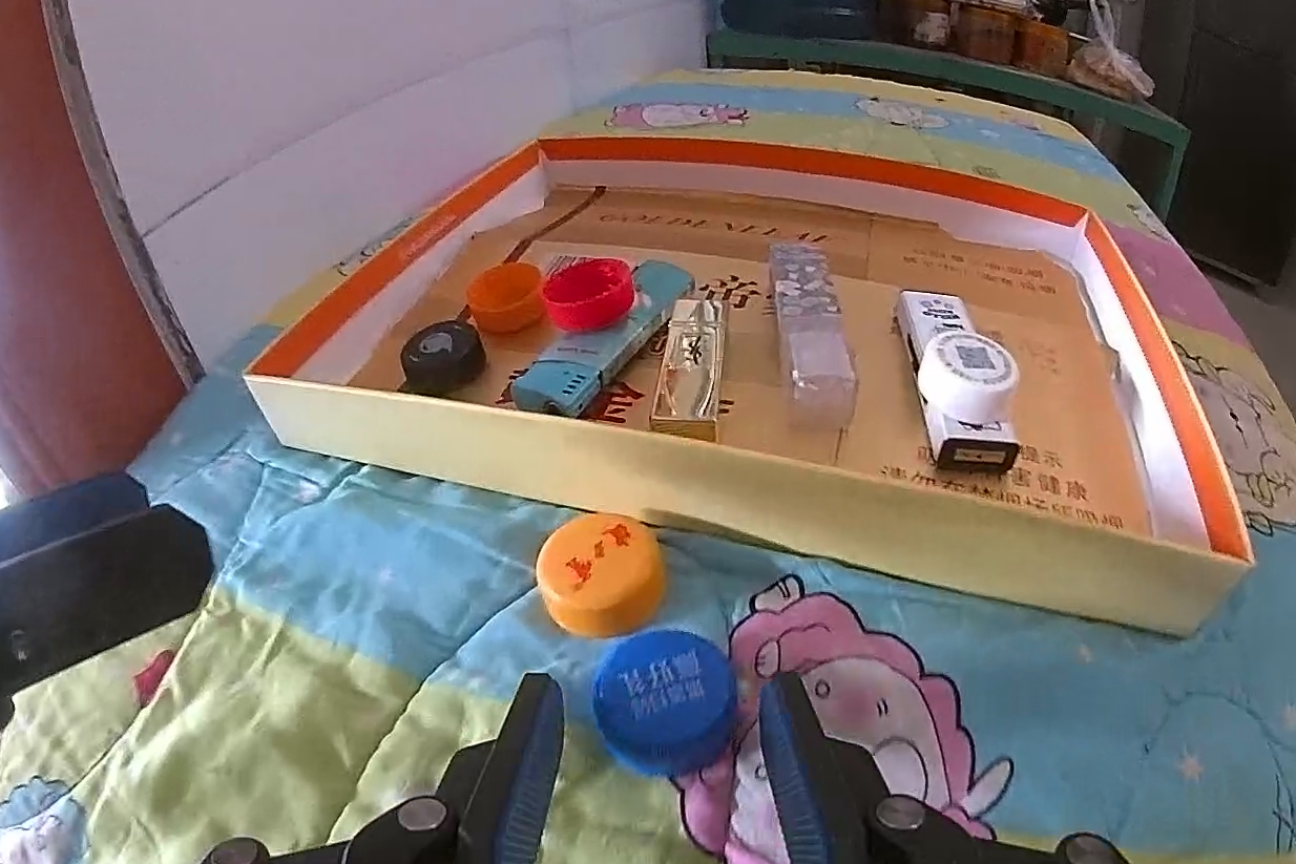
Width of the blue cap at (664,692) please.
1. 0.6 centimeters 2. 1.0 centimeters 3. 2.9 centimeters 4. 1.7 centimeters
3
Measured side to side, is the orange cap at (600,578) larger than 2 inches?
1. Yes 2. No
2
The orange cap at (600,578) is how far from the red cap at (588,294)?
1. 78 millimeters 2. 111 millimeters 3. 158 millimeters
2
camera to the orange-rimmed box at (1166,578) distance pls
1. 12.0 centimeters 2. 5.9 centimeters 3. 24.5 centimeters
1
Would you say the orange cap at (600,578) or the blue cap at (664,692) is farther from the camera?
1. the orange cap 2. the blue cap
1
